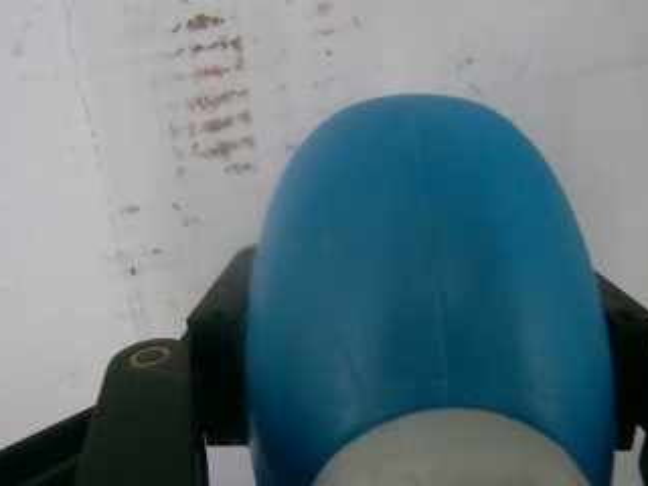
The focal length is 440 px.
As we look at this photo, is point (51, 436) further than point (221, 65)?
No

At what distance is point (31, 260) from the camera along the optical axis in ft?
0.763

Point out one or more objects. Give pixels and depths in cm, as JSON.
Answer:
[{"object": "blue bottle", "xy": [430, 294], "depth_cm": 6.7}]

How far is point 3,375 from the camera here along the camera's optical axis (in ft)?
0.816

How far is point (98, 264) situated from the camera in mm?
230

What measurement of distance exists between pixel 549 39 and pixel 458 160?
15.8cm

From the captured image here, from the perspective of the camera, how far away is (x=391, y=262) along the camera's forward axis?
6.9 cm

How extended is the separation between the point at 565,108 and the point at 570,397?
17.7 centimetres

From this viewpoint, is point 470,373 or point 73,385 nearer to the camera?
point 470,373

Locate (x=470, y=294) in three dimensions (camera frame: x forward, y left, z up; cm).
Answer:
(6.6, -2.3, -0.8)

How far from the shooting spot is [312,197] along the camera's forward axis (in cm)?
7.9

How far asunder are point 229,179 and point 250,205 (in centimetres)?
1.6

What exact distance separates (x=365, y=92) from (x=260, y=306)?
15.2cm

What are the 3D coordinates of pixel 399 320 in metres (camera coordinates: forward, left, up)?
(0.065, -0.011, -0.012)

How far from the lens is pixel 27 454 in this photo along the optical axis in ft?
0.225

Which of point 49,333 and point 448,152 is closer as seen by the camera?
point 448,152

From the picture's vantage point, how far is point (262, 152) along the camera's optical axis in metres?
0.212

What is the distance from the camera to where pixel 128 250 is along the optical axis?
0.227 m
